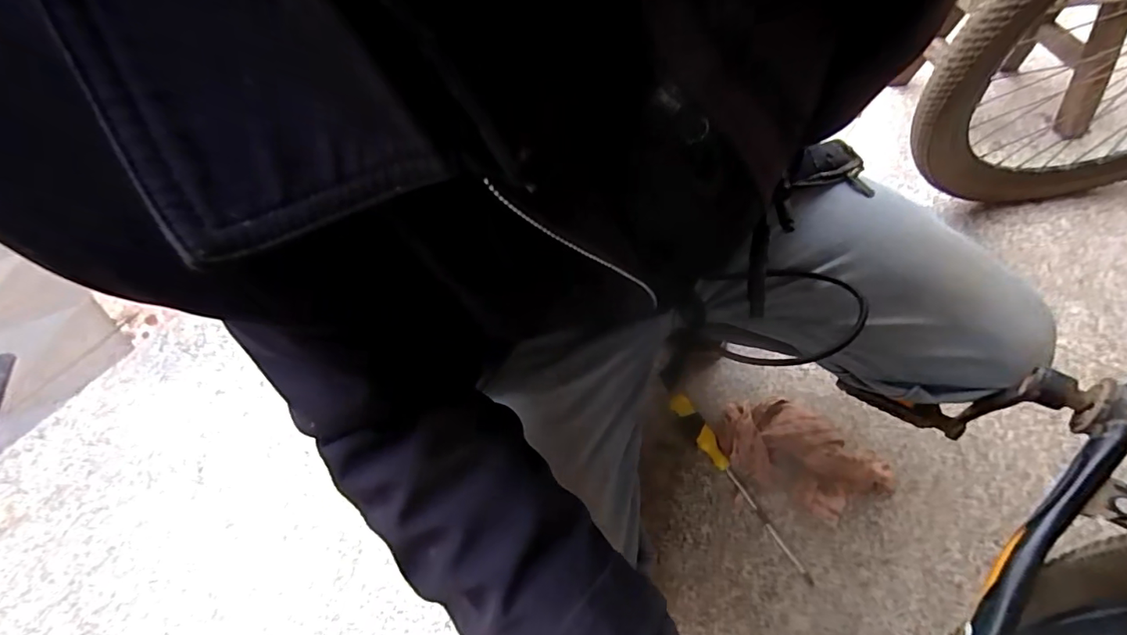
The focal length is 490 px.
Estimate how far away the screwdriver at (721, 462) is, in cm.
60.7
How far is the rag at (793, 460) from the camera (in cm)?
59.8
